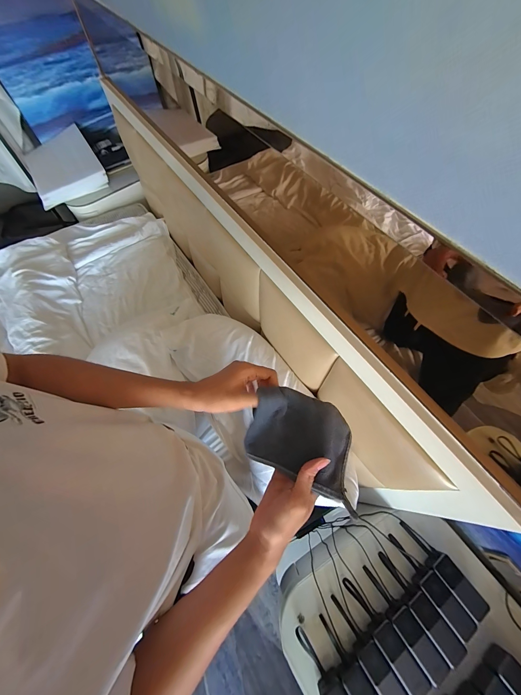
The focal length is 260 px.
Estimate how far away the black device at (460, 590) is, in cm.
67.3
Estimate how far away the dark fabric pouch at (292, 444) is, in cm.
33.3
